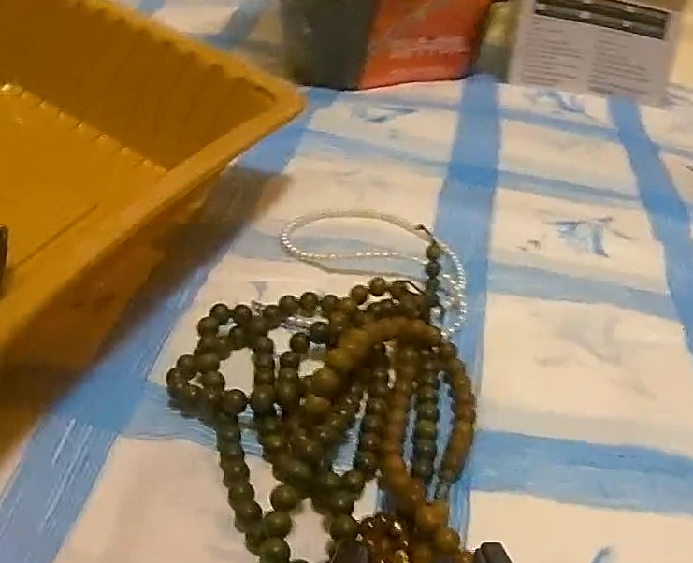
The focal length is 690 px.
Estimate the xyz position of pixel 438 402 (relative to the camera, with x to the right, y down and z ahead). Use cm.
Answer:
(3.1, 4.1, 23.4)

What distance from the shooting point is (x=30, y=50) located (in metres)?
0.366

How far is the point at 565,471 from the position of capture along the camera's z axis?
211 millimetres

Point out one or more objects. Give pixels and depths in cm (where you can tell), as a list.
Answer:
- thin white bead string (363, 232)
- blue-checked tablecloth (654, 324): 28.3 cm
- tray (194, 64): 34.3 cm

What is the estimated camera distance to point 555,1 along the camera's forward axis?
50.9cm

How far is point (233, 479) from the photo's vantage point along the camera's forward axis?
0.202m

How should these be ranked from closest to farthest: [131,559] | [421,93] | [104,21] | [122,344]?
[131,559], [122,344], [104,21], [421,93]

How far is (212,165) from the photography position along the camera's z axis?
0.899 feet

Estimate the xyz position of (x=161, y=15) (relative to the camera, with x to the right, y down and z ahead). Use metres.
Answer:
(-0.191, -0.275, 0.662)

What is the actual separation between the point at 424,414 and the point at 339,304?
60 millimetres

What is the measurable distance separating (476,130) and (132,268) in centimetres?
25.4

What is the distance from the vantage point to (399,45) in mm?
519

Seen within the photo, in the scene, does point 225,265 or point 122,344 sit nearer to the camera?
point 122,344

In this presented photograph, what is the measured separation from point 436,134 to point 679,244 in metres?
0.169

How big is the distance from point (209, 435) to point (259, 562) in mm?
53

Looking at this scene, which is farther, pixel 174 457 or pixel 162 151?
pixel 162 151

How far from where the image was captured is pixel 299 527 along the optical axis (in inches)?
7.48

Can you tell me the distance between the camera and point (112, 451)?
21.2 cm
